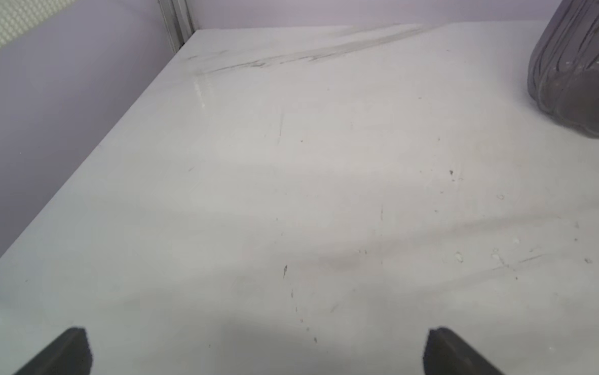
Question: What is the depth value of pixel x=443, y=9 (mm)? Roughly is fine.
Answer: 405

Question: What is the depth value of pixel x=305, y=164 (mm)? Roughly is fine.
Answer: 263

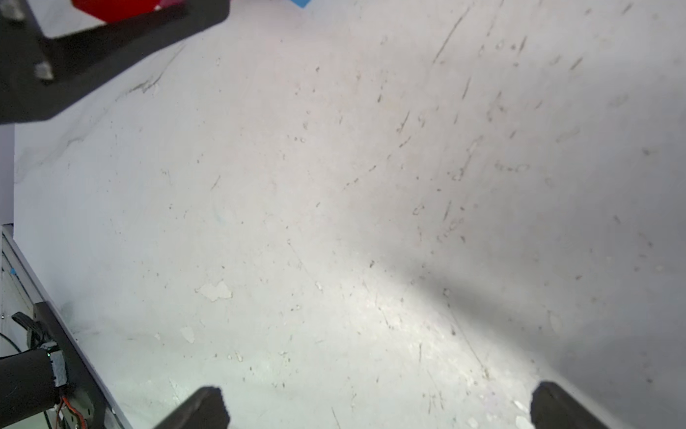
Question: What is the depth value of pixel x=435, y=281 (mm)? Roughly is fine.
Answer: 129

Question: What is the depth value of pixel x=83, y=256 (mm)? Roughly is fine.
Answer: 368

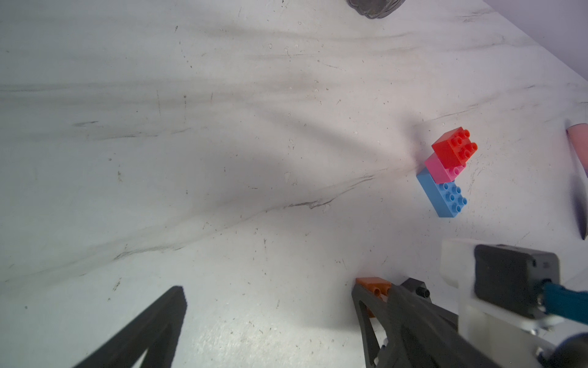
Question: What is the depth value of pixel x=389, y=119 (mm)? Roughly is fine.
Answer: 277

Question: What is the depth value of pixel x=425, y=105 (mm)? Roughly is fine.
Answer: 303

